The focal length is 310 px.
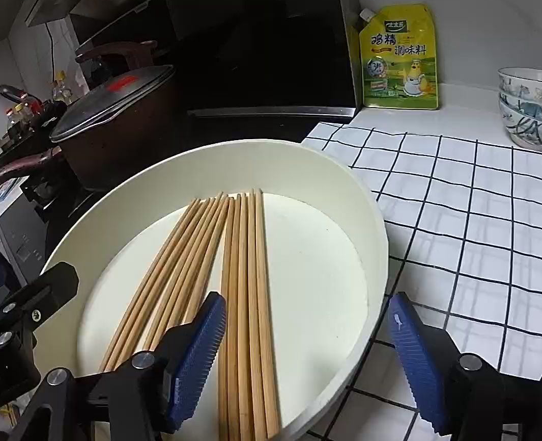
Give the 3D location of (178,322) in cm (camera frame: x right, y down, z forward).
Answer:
(-7.3, 7.8, 22.7)

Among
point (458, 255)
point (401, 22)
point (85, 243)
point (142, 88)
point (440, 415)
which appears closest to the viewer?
point (440, 415)

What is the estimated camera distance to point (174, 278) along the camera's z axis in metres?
0.260

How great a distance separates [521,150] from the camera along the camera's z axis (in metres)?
0.278

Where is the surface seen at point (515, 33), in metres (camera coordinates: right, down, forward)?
(0.351, -0.286, 0.294)

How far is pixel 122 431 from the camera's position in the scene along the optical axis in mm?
53

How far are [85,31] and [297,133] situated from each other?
0.781 meters

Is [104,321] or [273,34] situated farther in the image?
[273,34]

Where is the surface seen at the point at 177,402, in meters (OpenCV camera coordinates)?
(-0.026, 0.048, 0.071)

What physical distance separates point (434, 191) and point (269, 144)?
0.175 metres

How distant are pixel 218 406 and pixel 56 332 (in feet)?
0.548

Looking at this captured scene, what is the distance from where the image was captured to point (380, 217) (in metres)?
0.175

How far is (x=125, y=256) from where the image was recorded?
306 mm

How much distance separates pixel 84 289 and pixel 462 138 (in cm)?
46.1

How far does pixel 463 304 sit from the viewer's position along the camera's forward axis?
19.7cm

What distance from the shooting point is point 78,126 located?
292mm

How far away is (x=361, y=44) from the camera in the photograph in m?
0.439

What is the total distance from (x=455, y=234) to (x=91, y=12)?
38.59 inches

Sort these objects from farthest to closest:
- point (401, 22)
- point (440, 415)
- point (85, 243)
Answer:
point (401, 22), point (85, 243), point (440, 415)

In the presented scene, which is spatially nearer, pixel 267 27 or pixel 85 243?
pixel 85 243

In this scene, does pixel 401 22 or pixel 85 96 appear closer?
pixel 85 96

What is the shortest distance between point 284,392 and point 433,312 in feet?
0.403

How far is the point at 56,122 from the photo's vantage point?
1.549ft
